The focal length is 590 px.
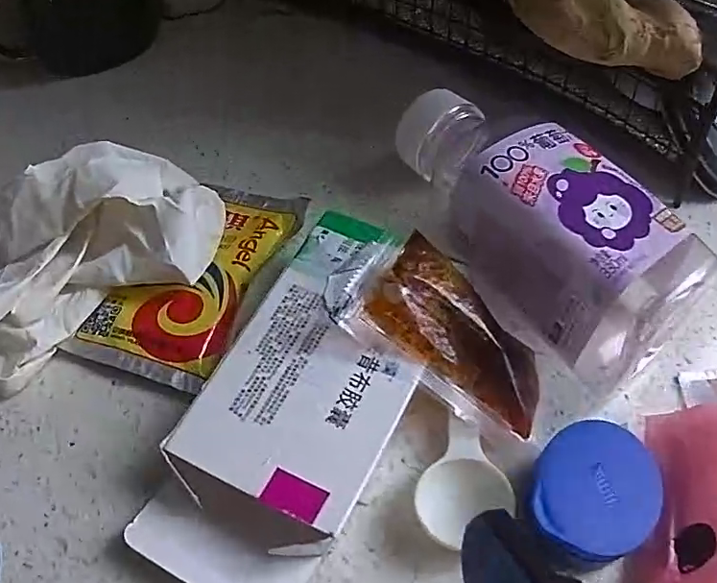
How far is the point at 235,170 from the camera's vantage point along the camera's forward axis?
25.6 centimetres

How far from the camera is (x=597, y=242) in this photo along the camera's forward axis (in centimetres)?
16.8

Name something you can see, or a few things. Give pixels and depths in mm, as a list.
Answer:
- carton (287, 436): 153 mm

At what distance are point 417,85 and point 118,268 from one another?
0.200m

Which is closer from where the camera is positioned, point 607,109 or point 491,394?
point 491,394

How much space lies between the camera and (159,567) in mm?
146

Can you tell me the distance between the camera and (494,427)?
0.173 m

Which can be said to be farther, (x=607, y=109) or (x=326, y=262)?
(x=607, y=109)

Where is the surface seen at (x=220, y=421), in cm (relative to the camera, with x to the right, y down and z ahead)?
(-3.8, 3.6, 15.4)

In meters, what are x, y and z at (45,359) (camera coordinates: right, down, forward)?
(-0.111, 0.023, 0.185)

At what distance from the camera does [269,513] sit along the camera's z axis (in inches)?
5.54

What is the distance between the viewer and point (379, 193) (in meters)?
0.249

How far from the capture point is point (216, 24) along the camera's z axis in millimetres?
365

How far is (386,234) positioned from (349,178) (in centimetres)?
6.7

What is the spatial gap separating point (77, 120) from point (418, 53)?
8.12 inches

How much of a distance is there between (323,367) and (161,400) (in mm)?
59

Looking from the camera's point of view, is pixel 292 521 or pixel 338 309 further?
pixel 338 309

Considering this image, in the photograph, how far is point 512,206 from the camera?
0.590 ft
